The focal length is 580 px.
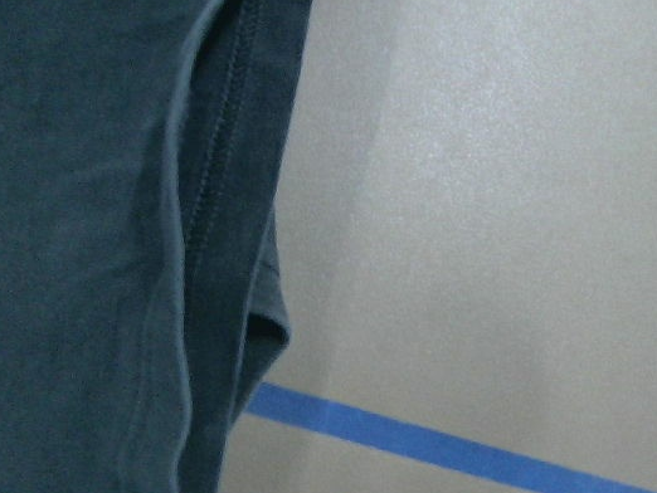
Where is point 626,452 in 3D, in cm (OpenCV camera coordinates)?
(9.6, 6.6, 18.3)

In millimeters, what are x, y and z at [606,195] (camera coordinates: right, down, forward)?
(95, -17, 195)

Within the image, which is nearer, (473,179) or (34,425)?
(34,425)

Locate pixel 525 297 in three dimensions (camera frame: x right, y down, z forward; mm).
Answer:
(64, 17, 186)

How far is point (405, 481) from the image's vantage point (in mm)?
174

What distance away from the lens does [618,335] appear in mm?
188

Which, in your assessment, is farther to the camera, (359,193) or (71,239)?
(359,193)

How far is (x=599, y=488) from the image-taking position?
181mm

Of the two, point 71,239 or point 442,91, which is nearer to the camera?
point 71,239

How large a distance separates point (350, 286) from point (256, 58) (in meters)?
0.07

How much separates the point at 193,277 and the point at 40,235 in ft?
0.14

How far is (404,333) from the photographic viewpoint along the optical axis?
7.06 inches

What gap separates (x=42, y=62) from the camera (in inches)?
6.67

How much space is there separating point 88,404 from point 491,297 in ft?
0.40

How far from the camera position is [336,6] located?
19.1 centimetres

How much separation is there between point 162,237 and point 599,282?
139 mm

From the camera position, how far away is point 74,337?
158mm

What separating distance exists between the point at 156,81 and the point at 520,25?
0.404ft

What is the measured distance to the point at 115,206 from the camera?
164 mm

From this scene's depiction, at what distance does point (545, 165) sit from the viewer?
194 millimetres
